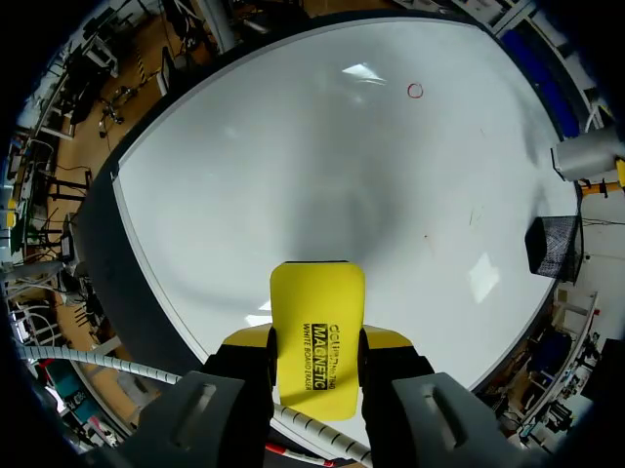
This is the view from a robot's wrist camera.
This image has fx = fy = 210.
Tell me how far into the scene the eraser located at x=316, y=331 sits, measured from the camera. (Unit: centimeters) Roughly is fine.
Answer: 9 cm.
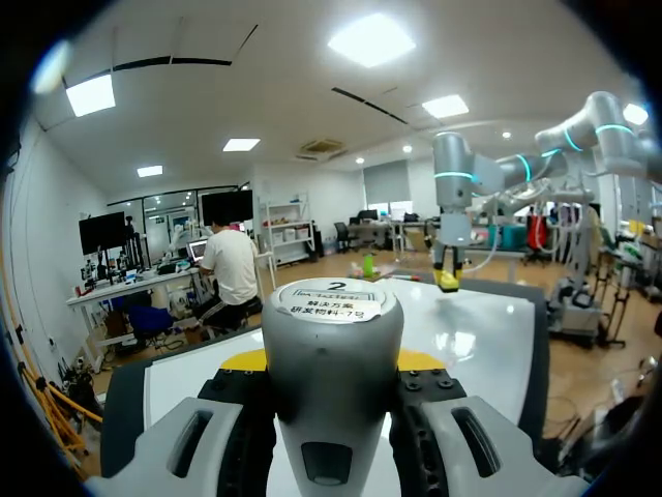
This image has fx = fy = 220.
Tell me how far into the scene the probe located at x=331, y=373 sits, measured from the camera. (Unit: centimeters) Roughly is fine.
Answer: 6 cm.
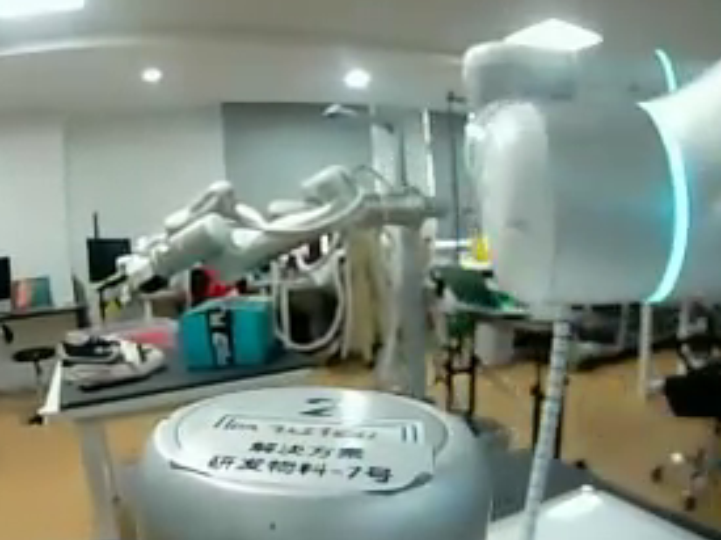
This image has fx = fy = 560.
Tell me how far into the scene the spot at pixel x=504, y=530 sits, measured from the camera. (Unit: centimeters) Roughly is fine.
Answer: 54 cm.
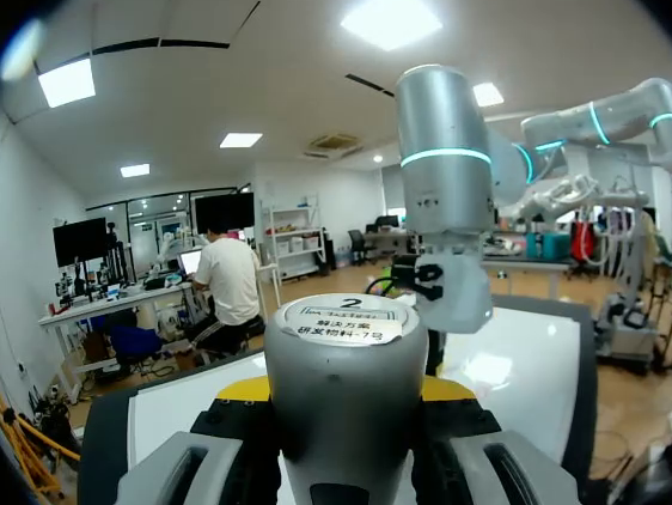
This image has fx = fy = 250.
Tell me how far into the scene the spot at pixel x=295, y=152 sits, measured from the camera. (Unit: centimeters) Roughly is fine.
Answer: 478 cm.
